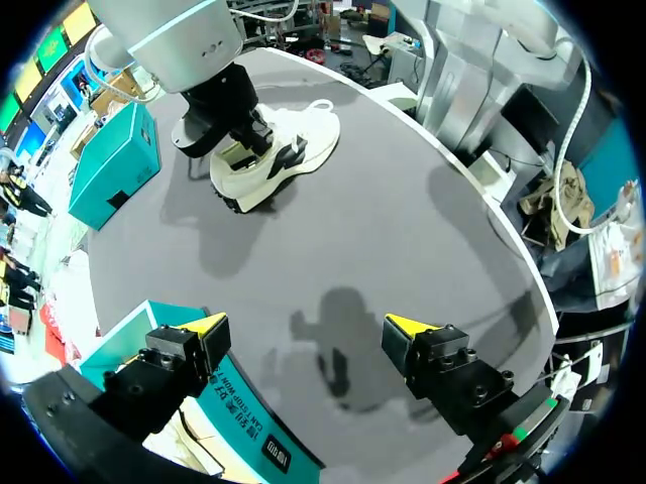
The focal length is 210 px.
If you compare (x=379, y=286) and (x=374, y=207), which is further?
(x=374, y=207)

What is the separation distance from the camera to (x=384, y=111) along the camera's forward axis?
1.581ft

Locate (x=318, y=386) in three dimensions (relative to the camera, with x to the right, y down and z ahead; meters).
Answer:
(0.006, 0.229, 0.276)

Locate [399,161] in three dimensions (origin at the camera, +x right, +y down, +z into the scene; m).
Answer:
(0.183, -0.170, 0.416)

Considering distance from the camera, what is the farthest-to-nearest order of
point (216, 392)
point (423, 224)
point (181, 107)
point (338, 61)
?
point (338, 61), point (181, 107), point (423, 224), point (216, 392)

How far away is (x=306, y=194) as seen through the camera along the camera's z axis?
39.3cm

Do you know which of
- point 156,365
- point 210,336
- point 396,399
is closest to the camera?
point 156,365

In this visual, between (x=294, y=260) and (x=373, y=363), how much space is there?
0.214 m

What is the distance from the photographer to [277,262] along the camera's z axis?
350mm

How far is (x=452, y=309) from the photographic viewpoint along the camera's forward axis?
0.306 m

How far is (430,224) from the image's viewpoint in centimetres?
36.3

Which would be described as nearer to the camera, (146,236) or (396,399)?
(396,399)

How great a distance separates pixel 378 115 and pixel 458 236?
36.3 centimetres

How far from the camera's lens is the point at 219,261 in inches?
13.93

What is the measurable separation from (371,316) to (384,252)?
10.8 centimetres

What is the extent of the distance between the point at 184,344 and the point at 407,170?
462 mm

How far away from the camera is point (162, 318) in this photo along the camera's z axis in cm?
20.1

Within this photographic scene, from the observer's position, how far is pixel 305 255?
0.352 m

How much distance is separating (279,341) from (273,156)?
29.6cm

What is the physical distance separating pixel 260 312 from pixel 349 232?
0.654 feet

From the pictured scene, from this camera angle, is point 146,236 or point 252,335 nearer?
point 252,335

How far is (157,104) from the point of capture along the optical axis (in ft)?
2.004

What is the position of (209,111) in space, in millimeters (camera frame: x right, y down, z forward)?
(-116, -143, 184)
